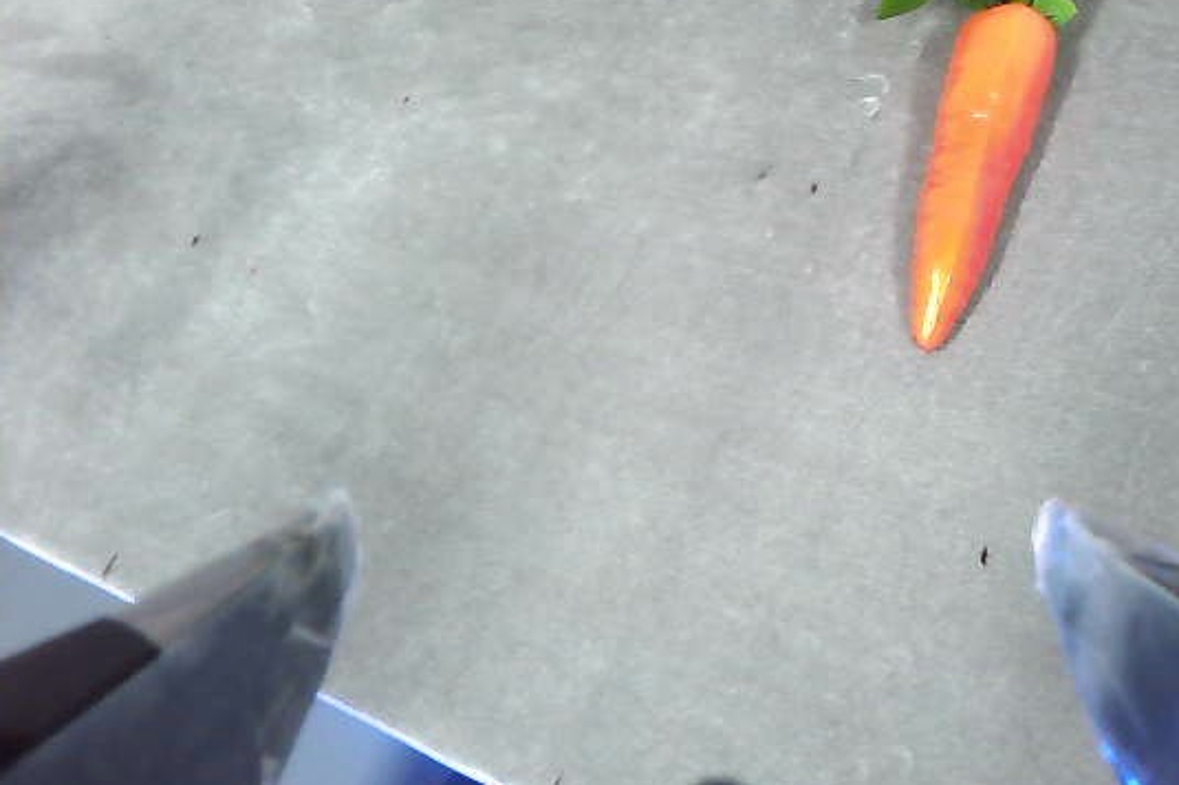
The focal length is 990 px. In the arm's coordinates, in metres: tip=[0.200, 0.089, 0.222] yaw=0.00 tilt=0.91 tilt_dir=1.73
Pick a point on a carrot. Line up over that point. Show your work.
Carrot: at (979, 166)
Going straight down, the gripper lands at: (832, 753)
Offset right in the image: about 0.069 m
Offset up in the image: about 0.195 m
Image right, in the arm's axes = (cos(yaw), sin(yaw)) = (cos(0.00), sin(0.00)) = (1.000, 0.000)
Image up, in the arm's axes = (-sin(yaw), cos(yaw)) = (0.000, 1.000)
Move = offset right * image right + offset up * image up = 0.069 * (1.000, 0.000) + 0.195 * (0.000, 1.000) = (0.069, 0.195) m
Goal = tip + move = (0.200, 0.089) + (0.069, 0.195) = (0.269, 0.284) m
Distance to move = sqrt(0.069^2 + 0.195^2) = 0.207 m
Lined up before the move (within 0.02 m)? 0.207 >= 0.02, so no
